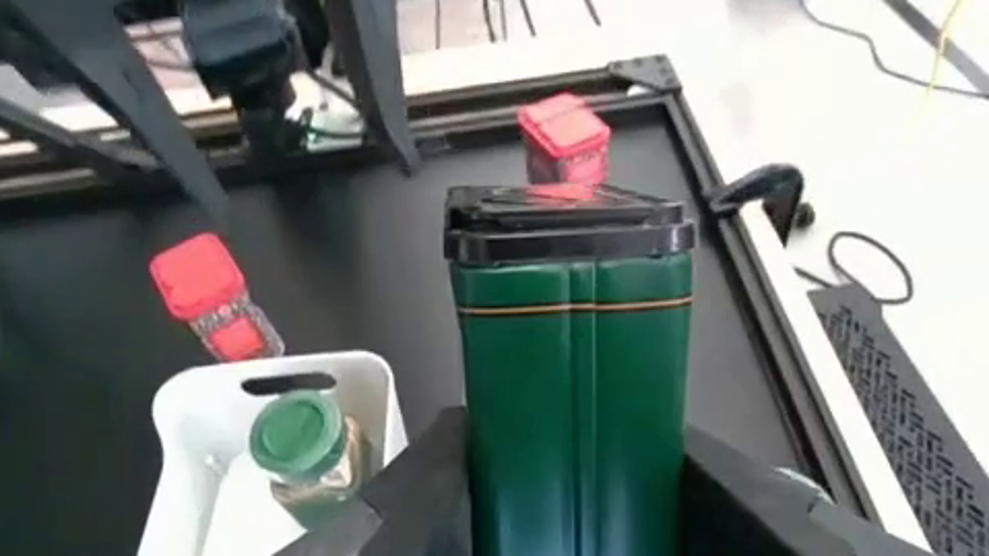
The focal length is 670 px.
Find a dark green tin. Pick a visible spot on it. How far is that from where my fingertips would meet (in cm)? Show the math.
Where the fingertips would meet: pixel (565, 438), depth ≈ 10.9 cm
Dark green tin: pixel (570, 397), depth ≈ 8.4 cm
Forward = object depth - fingertip depth = 8.4 - 10.9 = -2.5 cm
Right of the fingertips ≈ -0.2 cm
Down from the fingertips ≈ -0.9 cm
Straight-line distance = √(forward² + right² + down²) = √((-2.5)² + (-0.2)² + (-0.9)²) = 2.7 cm
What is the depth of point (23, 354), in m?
0.527
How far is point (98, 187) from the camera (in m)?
0.641
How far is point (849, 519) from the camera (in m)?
0.068
